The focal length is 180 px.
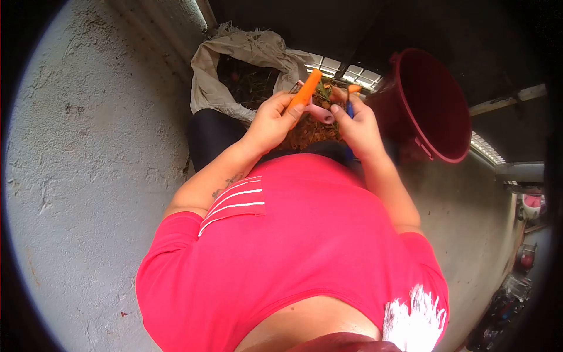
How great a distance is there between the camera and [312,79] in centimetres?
25.5

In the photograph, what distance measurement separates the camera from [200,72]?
1.699ft

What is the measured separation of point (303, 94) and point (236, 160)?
0.158m

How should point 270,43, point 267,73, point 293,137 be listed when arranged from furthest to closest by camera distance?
point 293,137, point 267,73, point 270,43

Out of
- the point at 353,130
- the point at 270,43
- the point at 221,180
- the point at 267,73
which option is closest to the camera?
the point at 353,130

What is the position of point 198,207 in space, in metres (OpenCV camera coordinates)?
(-0.164, 0.061, 0.322)

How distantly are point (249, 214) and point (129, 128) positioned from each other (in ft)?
1.826

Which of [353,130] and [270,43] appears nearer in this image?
[353,130]

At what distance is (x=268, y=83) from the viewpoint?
2.198ft

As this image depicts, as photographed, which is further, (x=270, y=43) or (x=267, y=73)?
(x=267, y=73)

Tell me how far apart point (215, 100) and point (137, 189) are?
43.8 cm

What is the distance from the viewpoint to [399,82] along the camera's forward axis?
0.392m

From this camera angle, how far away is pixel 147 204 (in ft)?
1.890

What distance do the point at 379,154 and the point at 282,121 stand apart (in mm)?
169

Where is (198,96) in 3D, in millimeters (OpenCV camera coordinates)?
(-309, -291, 562)

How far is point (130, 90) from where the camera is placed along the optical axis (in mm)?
380

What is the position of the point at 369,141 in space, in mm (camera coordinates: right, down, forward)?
(141, -56, 264)

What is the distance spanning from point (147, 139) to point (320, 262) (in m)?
0.705

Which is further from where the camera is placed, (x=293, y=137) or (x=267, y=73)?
(x=293, y=137)

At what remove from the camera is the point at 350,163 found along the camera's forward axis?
1.219 feet

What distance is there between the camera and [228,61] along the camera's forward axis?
692 millimetres

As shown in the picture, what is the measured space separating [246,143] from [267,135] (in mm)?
39

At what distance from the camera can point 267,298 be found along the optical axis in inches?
6.03
